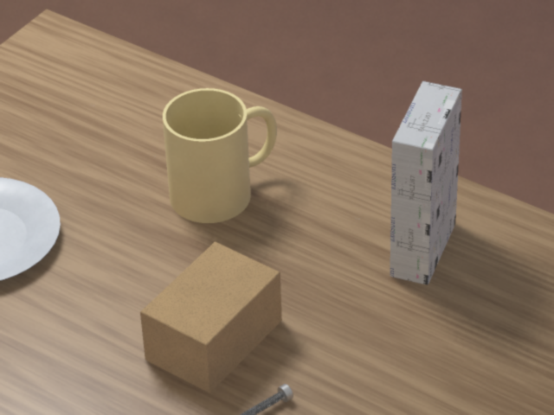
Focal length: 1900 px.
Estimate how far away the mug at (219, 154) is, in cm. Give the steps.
Actual size ~ 13.1 cm
Opposite edges: (219, 90), (219, 221)
Apparent size = 221 - 90 = 131 px
Depth = focal length * actual size / apparent size = 1900 * 13.1 / 131 = 190.0 cm
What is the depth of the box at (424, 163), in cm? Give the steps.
Actual size ~ 19.3 cm
Opposite edges: (419, 281), (428, 82)
Apparent size = sqrt((428 - 419)**2 + (281 - 82)**2) = 199 px
Depth = focal length * actual size / apparent size = 1900 * 19.3 / 199 = 184.3 cm
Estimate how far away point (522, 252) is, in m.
1.852
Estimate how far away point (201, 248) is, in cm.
186.8
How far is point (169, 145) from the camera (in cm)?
185.5
